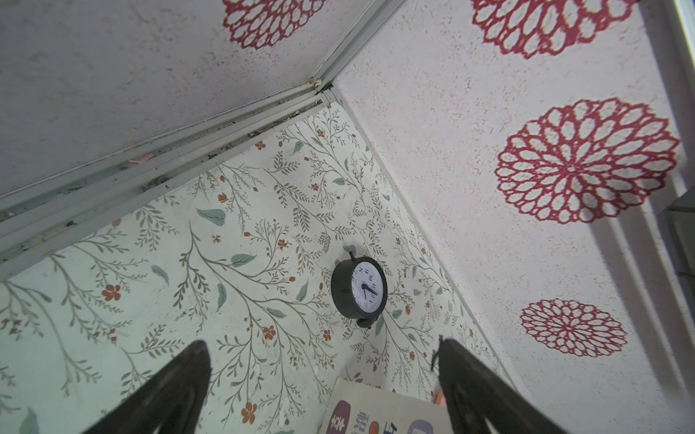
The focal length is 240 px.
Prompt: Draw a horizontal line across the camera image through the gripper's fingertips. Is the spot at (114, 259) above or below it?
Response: above

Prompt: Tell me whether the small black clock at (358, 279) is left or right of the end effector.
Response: right

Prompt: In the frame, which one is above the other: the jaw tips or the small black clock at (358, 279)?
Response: the small black clock at (358, 279)

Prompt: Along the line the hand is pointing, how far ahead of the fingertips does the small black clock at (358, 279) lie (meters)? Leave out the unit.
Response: 0.221

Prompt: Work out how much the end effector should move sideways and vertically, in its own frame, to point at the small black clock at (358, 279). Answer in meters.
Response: right: 0.050; down: 0.154

